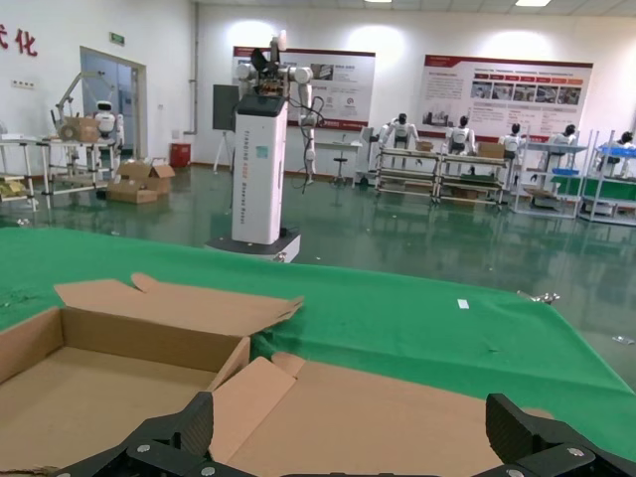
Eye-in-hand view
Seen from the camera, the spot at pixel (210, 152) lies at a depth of 694.6 cm.
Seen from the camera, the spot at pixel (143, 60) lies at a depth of 591.6 cm.
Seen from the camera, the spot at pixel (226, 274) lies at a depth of 76.1 cm.
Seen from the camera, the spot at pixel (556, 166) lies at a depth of 560.4 cm.
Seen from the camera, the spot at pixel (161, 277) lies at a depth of 72.2 cm.
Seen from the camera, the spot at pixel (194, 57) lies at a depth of 673.6 cm.
